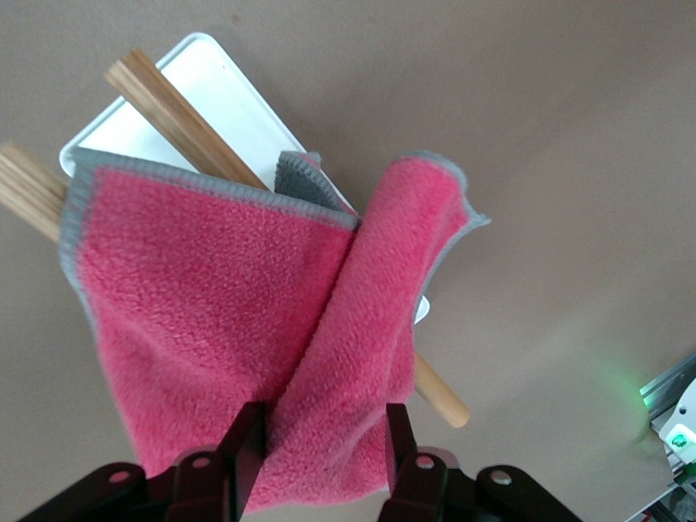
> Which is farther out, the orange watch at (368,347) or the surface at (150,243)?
I don't see an orange watch.
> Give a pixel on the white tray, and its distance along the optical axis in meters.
(234,103), 0.234 metres
